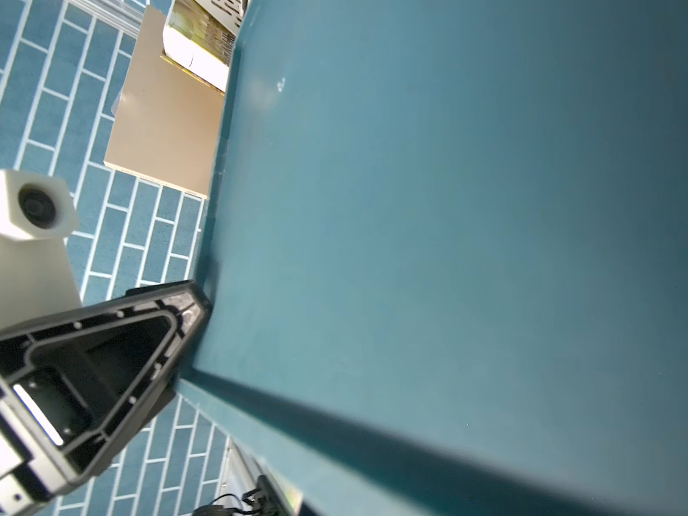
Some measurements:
Operator: Which one is less deep in the scene, the point at (459, 175) or the point at (42, 416)?
Robot: the point at (459, 175)
Operator: What's the depth to the point at (43, 81)? Say it as you would aloud.
Robot: five hundred seven millimetres
Operator: How far away does the point at (5, 129) sit from the point where this was shot? Say it as you would aloud.
Robot: four hundred seventy-six millimetres
Operator: What distance separates the point at (42, 496) from the camera? Say it as you would aloud.
Robot: one hundred ten millimetres
